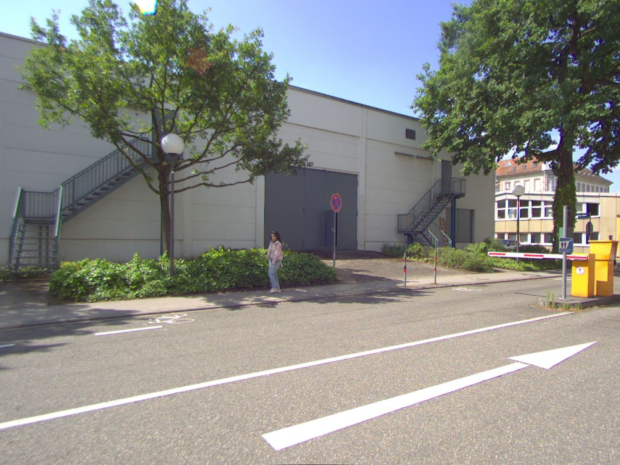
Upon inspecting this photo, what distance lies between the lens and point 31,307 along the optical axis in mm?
7443

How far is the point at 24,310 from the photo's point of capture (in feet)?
24.4

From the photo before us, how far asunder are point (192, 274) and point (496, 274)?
11370 mm

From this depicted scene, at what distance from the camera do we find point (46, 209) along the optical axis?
13908mm

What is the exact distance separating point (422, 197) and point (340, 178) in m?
6.60

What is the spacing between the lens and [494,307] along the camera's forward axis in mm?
8029

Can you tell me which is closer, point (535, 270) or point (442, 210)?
point (535, 270)

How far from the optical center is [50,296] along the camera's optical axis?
8.63 meters

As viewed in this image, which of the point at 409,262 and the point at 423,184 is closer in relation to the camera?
the point at 409,262

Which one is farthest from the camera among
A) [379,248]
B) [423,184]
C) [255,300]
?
[423,184]

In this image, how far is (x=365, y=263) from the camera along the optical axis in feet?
51.7

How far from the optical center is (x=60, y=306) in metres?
7.83

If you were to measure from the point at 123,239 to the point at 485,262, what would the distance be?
15282 millimetres

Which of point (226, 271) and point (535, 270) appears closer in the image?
point (226, 271)

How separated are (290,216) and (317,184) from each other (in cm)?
235

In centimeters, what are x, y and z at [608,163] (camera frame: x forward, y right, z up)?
(2216, 1755, 392)

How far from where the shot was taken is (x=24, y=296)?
8681mm

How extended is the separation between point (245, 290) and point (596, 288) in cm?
887

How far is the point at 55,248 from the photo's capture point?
1397cm

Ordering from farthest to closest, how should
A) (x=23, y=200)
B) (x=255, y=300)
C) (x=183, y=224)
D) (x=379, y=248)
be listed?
(x=379, y=248) > (x=183, y=224) > (x=23, y=200) > (x=255, y=300)

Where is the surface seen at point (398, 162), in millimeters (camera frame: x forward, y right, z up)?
(23407, 5486, 4132)

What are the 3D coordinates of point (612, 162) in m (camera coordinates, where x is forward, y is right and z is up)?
(22.52, 18.06, 3.99)

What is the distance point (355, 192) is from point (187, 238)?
9.60 meters
